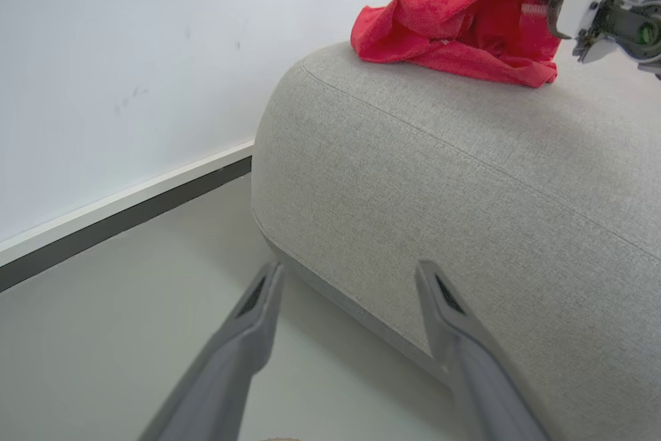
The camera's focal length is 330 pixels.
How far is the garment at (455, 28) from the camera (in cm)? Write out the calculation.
Actual span ≈ 19.9 cm
Edges: (359, 14), (558, 43)
Span in the image = √((558 - 359)² + (43 - 14)²) = 201 px
Distance from the camera = focal length · actual span / span in the image = 330 · 19.9 / 201 = 32.7 cm
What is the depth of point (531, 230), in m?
0.27
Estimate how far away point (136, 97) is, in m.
0.44
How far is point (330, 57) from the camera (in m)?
0.35
